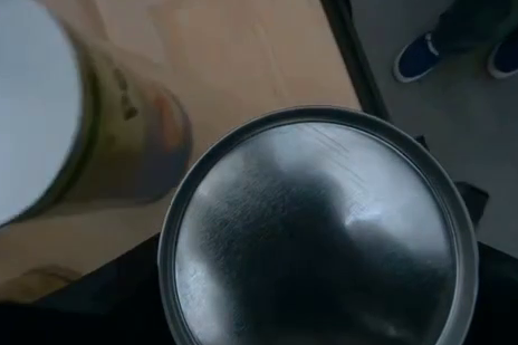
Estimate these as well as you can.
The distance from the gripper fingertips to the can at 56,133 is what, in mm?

The gap is 76mm.

